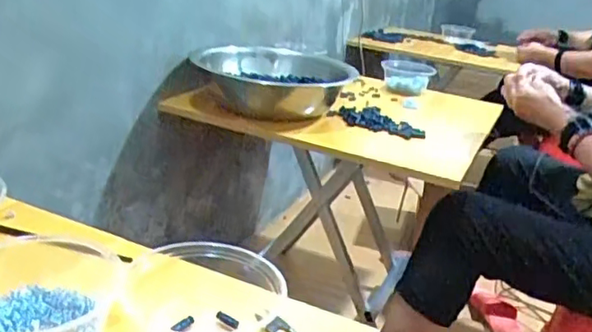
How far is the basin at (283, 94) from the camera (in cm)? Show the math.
Endpoints: (189, 60), (359, 73)
Real size ≈ 33.2 cm
Apparent size = sqrt((359 - 189)^2 + (73 - 60)^2) = 170 px
Focal length ≈ 590 px
Distance from the camera = focal length * real size / apparent size = 590 * 33.2 / 170 = 115.2 cm
